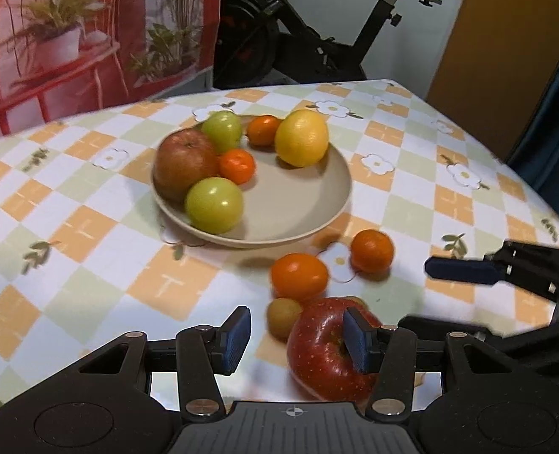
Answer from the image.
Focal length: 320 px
Is it the case that pixel x=300, y=97 is closer to the camera than pixel x=447, y=88? Yes or no? Answer: yes
Tell me the distance between pixel x=444, y=98 and pixel x=447, y=88. [cm] Answer: approx. 3.3 cm
Compare pixel x=117, y=101 with pixel x=31, y=190: which one is closer to the camera? Answer: pixel x=31, y=190
In terms of depth, which comes first from the camera: pixel x=444, y=98 or pixel x=270, y=328? Answer: pixel x=270, y=328
Estimate the camera's range to pixel x=535, y=127. [cm] Answer: approx. 64.8 cm
Find the real distance, not the image one, between pixel x=270, y=328 and pixel x=117, y=101. [cm] Answer: approx. 96.5 cm
Find the distance between pixel x=300, y=97 and pixel x=535, y=127. [cm] Answer: approx. 72.3 cm
